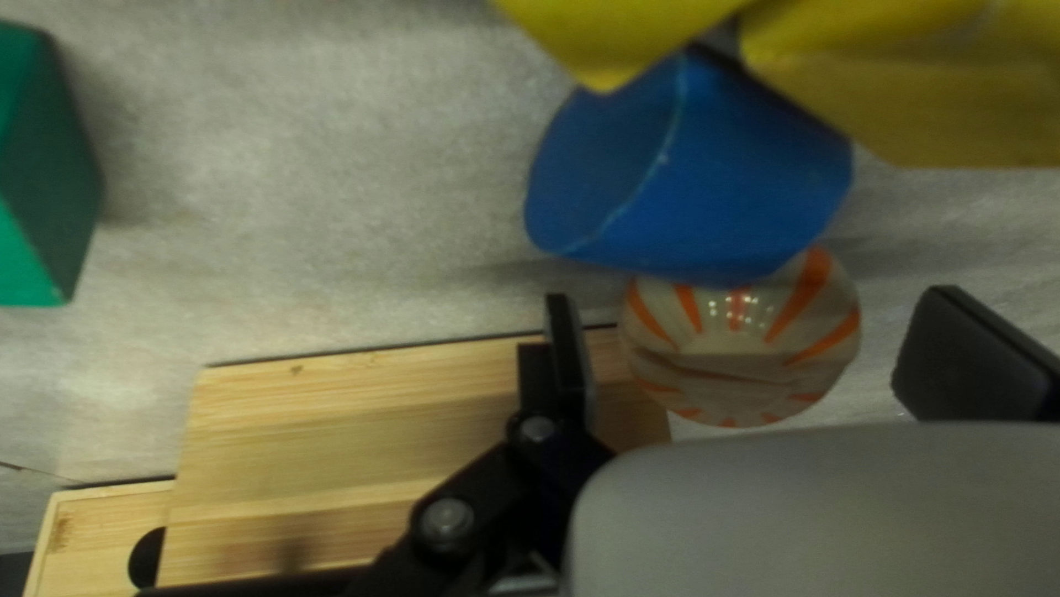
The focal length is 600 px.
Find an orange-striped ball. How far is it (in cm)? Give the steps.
Position in the image: (734, 360)
Opposite edges: (628, 364), (860, 323)
Apparent span = √((860 - 628)² + (364 - 323)²) = 236 px
Actual span ≈ 5.2 cm
Distance from the camera = focal length · actual span / apparent span = 600 · 5.2 / 236 = 13.2 cm
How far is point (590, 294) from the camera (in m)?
0.182
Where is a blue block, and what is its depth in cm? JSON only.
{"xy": [708, 178], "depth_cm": 8.8}
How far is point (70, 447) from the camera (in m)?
0.286
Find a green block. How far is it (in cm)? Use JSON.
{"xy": [45, 166], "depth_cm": 9.0}
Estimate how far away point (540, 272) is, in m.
0.167
